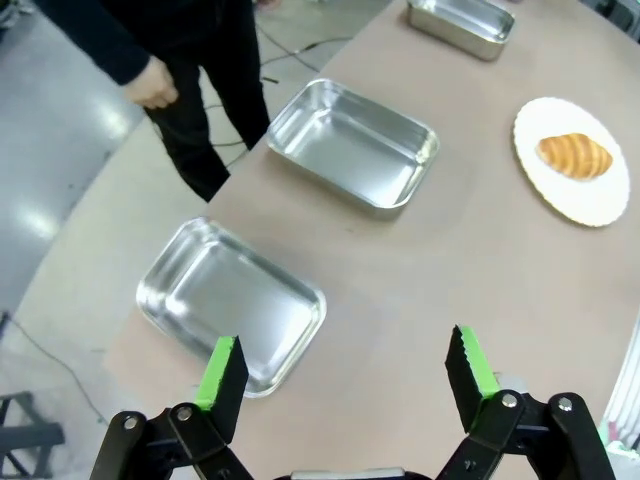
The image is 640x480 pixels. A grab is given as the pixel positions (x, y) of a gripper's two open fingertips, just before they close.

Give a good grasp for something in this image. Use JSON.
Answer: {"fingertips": [[294, 189], [326, 142]]}

